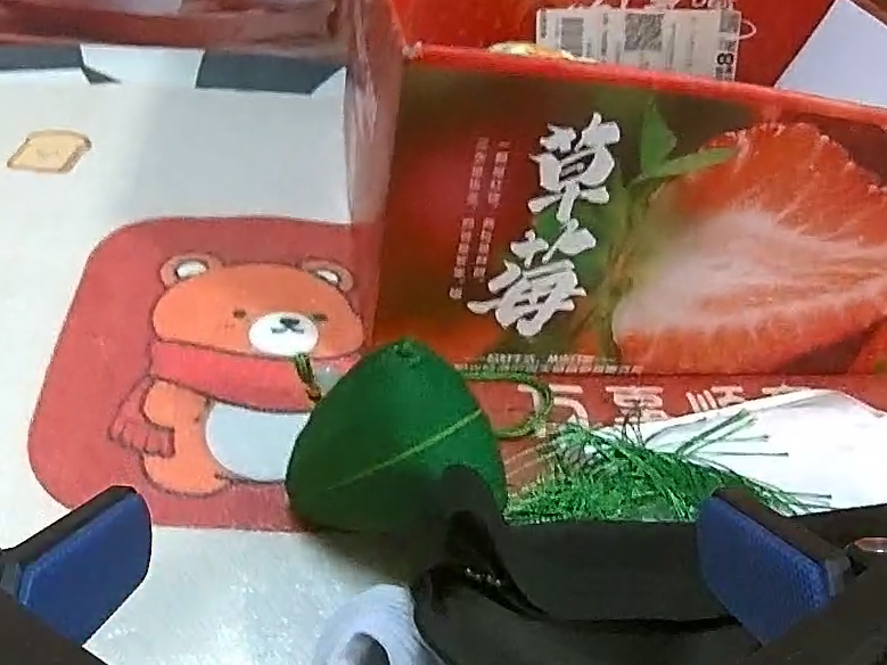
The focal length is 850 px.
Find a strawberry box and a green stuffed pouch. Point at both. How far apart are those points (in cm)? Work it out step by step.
Strawberry box: pixel (844, 206), depth ≈ 29.2 cm
Green stuffed pouch: pixel (401, 417), depth ≈ 22.2 cm
Offset across the image ≈ 17.7 cm
Depth offset = 29.2 - 22.2 = 7.0 cm
Total distance = √(offset across the image² + depth offset²) = √(17.7² + 7.0²) = 19.0 cm
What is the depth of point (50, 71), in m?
0.51
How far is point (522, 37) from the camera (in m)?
0.47
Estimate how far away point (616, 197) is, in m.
0.28
